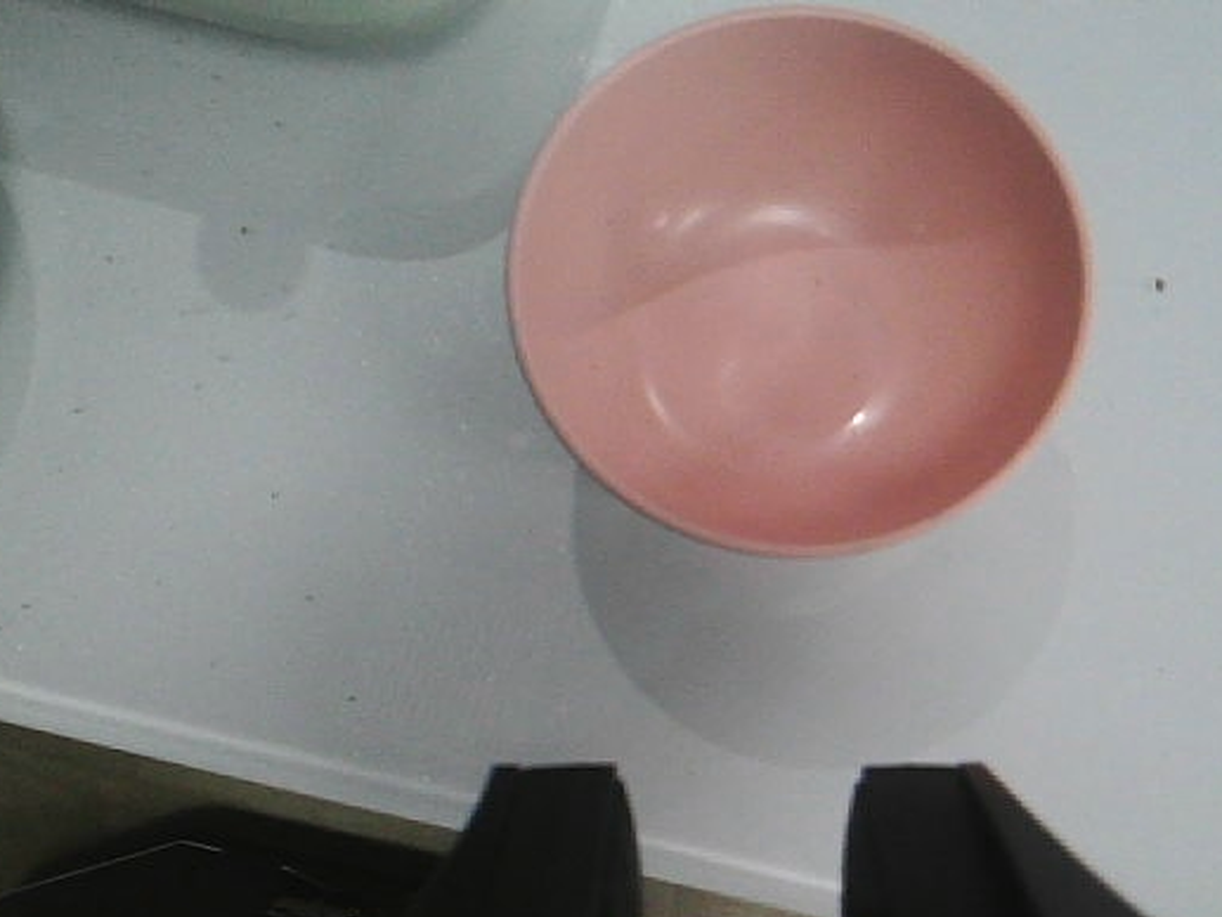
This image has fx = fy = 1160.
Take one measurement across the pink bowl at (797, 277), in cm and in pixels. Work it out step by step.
True size ~ 13.4 cm
Opposite edges: (509, 282), (1086, 282)
Size in pixels = 1086 - 509 = 577 px
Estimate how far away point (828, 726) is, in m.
0.31
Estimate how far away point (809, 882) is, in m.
0.30
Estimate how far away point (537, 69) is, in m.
0.34
